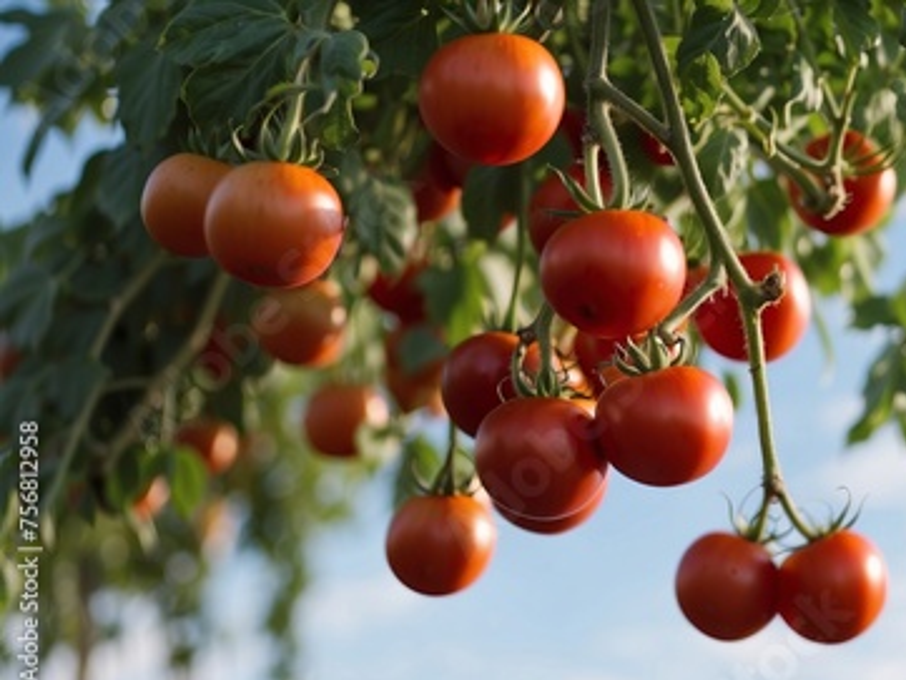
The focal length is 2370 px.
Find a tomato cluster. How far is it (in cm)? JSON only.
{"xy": [786, 588], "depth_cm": 112.8}
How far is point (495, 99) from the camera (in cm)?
101.6
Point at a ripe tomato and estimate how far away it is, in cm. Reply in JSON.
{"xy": [493, 96], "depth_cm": 101.7}
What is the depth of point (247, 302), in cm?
151.9
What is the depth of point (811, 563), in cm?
111.6
